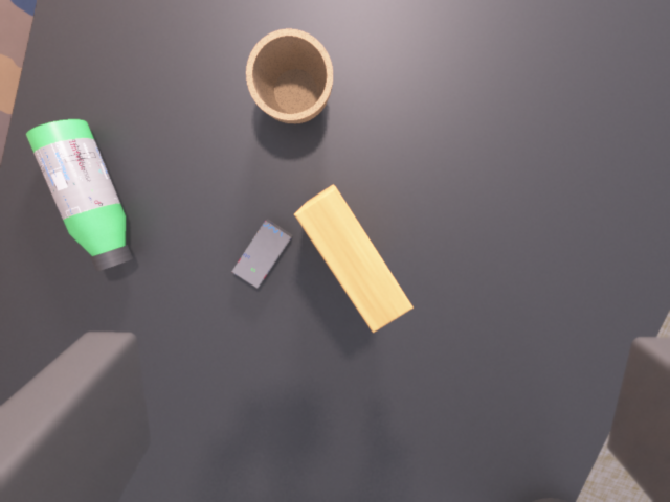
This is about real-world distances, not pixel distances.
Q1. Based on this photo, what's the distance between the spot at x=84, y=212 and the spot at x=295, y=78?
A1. about 20.2 centimetres

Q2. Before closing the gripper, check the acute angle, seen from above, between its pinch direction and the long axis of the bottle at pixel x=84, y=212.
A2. about 71 deg

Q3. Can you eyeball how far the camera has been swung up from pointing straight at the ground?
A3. about 9 deg

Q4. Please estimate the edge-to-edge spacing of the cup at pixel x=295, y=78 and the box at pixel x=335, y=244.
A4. about 5.3 centimetres

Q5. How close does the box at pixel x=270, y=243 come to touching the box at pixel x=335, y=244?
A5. about 2.8 centimetres

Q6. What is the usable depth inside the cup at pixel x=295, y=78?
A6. about 5.8 centimetres

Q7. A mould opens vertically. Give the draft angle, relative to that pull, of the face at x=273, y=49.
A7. about 3 deg

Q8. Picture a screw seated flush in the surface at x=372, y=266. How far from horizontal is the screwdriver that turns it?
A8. about 90 deg

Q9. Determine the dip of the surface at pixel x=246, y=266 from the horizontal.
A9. about 0 deg

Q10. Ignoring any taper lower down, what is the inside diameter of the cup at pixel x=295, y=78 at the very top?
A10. about 5.3 centimetres

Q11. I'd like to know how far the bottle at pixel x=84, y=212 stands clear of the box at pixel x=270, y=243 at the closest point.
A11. about 8.5 centimetres

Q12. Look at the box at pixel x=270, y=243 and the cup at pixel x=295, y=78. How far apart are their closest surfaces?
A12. about 8.3 centimetres

